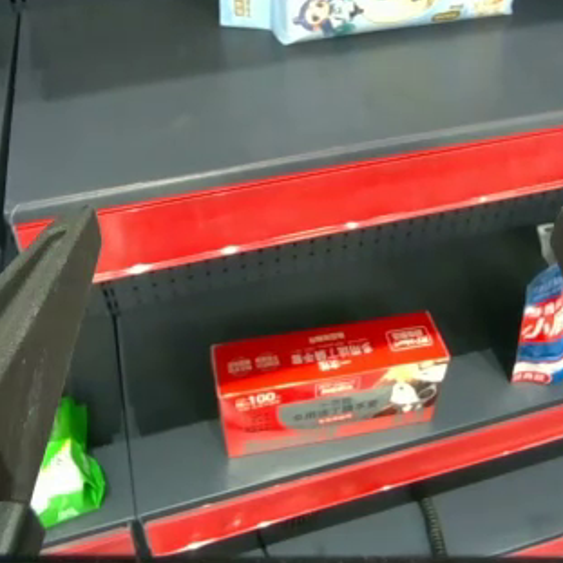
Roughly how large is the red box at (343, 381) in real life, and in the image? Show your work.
Physical span ≈ 23.6 cm
Edges: (220, 401), (445, 365)
Apparent span = √((445 − 220)² + (401 − 365)²) = 228 px
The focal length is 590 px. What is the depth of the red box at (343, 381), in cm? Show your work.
Depth = focal length × physical span ÷ apparent span = 590 × 23.6 ÷ 228 = 61.1 cm
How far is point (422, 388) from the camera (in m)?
0.632
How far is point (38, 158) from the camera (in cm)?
35.8
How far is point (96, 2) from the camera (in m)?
0.548
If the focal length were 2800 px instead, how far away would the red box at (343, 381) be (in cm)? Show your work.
Depth = focal length × physical span ÷ apparent span = 2800 × 23.6 ÷ 228 = 289.8 cm
